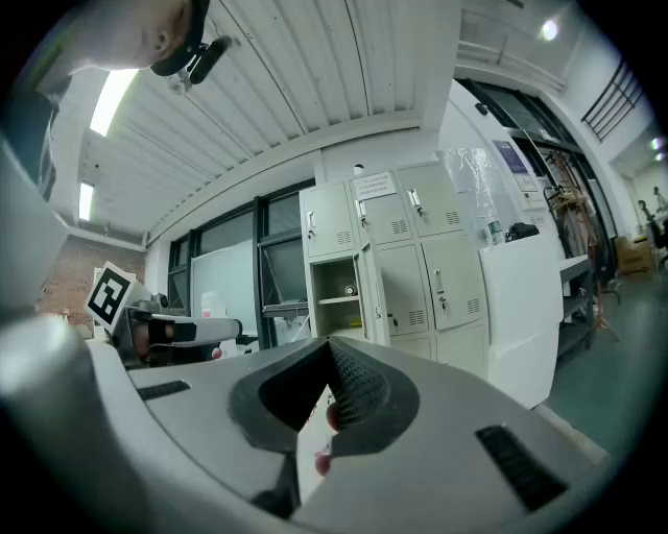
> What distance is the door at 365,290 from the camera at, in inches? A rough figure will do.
Approximately 27 in
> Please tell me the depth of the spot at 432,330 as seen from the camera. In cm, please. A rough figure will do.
Approximately 63 cm
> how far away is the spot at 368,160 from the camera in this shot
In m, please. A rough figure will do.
Approximately 1.38 m
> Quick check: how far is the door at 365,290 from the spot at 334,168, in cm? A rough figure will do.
Approximately 134 cm
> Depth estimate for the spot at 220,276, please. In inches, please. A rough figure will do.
Approximately 82 in
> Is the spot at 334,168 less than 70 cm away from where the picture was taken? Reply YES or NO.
NO
